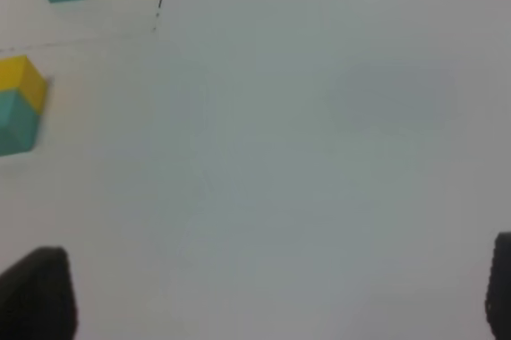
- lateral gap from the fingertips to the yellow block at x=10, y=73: 20.8 centimeters left
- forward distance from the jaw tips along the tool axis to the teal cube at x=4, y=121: 32.3 centimeters
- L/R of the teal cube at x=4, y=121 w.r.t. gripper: left
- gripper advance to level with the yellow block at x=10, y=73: 36.9 centimeters
